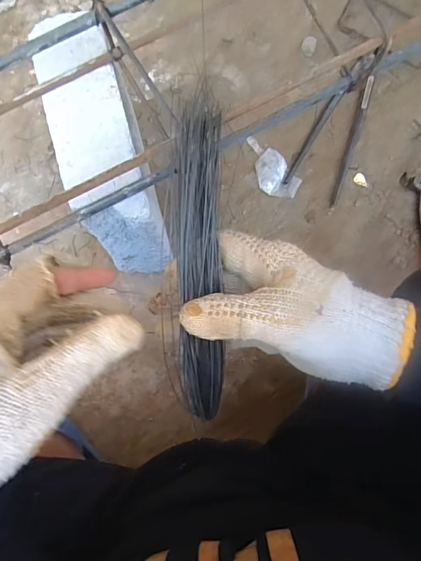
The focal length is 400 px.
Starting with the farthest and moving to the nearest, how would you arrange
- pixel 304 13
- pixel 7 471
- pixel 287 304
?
pixel 304 13 → pixel 287 304 → pixel 7 471

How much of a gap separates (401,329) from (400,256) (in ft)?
1.34

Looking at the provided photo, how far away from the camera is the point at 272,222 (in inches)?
22.86

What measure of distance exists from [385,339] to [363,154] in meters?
0.45

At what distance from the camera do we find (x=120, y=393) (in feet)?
1.82

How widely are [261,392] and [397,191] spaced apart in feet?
1.17

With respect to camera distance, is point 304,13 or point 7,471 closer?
point 7,471

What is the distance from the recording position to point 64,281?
0.727 feet

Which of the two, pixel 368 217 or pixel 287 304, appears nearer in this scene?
pixel 287 304

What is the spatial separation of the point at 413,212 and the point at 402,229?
1.12 inches

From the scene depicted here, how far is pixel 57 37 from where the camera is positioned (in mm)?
323

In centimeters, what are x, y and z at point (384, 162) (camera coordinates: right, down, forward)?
(25.7, -17.4, 58.8)

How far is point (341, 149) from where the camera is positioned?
58.4 cm

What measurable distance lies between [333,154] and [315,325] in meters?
0.44

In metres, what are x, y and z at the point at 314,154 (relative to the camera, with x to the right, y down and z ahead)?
(0.152, -0.186, 0.585)

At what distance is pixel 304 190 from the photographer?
1.904 feet

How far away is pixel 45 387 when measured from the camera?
185 mm

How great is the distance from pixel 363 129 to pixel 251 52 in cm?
20.2

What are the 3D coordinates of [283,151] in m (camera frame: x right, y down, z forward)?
(0.106, -0.188, 0.581)

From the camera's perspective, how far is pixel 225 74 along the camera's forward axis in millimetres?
590

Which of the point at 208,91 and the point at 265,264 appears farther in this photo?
the point at 208,91

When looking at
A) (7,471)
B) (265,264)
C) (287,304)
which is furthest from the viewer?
(265,264)

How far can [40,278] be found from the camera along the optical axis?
21.0 cm
